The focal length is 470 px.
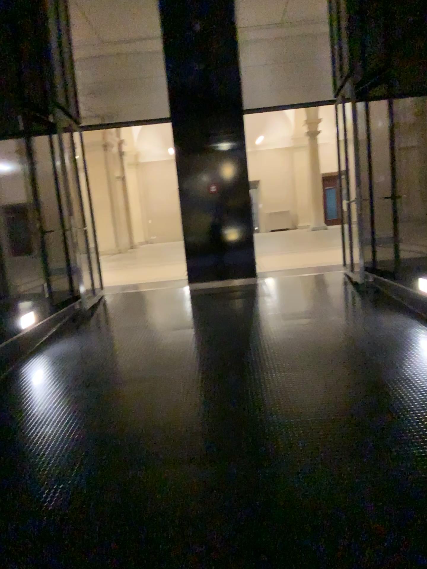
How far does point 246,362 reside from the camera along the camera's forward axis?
3.90m

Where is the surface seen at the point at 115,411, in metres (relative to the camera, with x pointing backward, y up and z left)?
(-3.24, -0.91, 0.66)

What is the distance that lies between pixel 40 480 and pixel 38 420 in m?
0.72

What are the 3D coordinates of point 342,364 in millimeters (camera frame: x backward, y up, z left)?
(-3656, -667, -1004)

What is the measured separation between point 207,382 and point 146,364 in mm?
691

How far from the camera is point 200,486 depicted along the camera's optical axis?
92.0 inches

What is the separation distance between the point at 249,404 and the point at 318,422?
1.64ft

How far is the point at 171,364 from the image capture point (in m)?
4.00

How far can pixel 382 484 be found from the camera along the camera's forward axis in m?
2.22

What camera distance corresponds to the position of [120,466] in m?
2.60

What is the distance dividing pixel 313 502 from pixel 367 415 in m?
0.93

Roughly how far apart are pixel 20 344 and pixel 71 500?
2444 mm

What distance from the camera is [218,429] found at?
289cm

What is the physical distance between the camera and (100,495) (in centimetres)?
236

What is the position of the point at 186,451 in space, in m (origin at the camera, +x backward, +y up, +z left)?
(-2.68, -0.98, 0.15)

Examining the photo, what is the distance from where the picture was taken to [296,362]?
3.76m

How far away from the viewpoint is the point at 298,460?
8.19 feet
